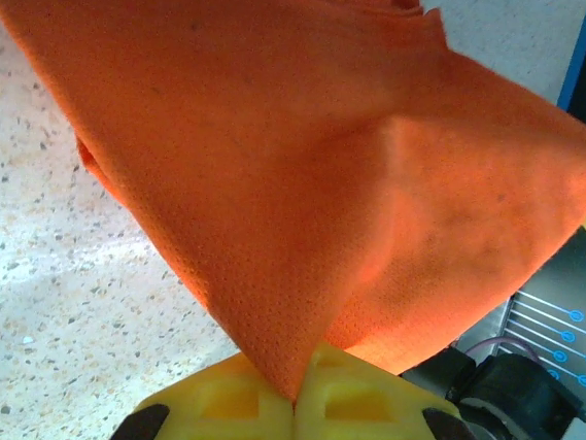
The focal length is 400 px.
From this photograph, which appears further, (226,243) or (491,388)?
(491,388)

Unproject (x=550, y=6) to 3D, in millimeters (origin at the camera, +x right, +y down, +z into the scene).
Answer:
(265, -219, 409)

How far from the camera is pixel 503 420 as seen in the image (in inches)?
13.17

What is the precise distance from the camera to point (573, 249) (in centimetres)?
58.5

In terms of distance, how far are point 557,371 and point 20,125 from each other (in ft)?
2.476

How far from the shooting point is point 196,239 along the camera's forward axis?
0.309 feet

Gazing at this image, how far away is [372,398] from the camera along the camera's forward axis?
0.231 feet

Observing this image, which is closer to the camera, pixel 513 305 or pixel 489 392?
pixel 489 392

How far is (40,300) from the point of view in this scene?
7.02 inches

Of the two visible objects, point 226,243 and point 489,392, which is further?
point 489,392

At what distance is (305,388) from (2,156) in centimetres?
15.1

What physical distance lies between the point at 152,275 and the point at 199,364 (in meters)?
0.077

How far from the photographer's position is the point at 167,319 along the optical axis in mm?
227

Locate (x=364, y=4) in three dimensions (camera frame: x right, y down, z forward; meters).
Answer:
(0.040, -0.122, 0.224)

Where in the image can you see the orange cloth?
(299,175)

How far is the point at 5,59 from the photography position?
142mm

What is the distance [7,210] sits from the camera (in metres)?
0.159

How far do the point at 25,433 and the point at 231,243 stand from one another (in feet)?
0.598
